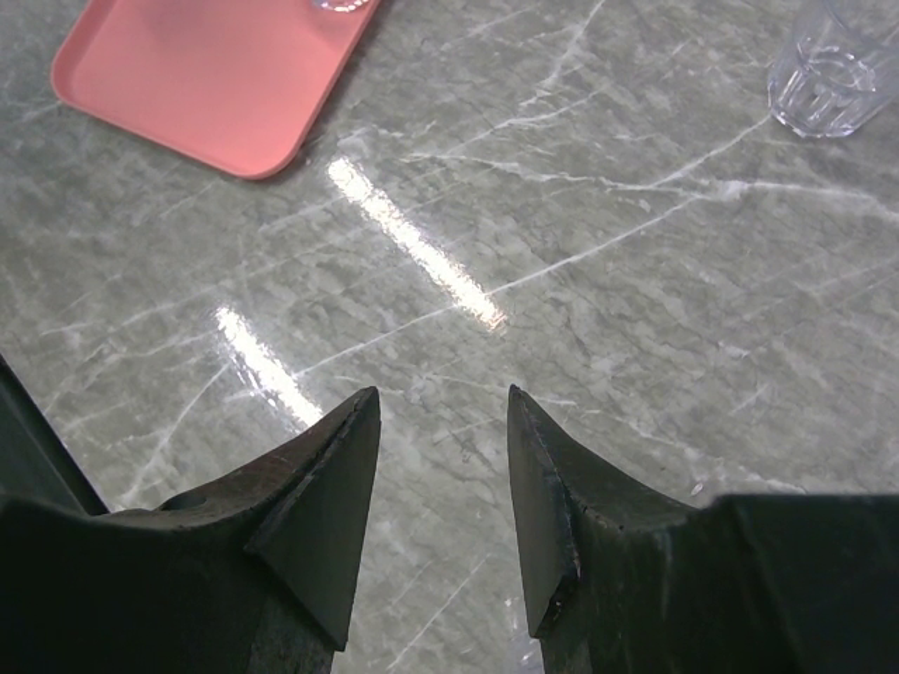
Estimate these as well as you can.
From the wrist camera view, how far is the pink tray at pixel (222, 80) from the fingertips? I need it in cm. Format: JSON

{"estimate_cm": 37.4}

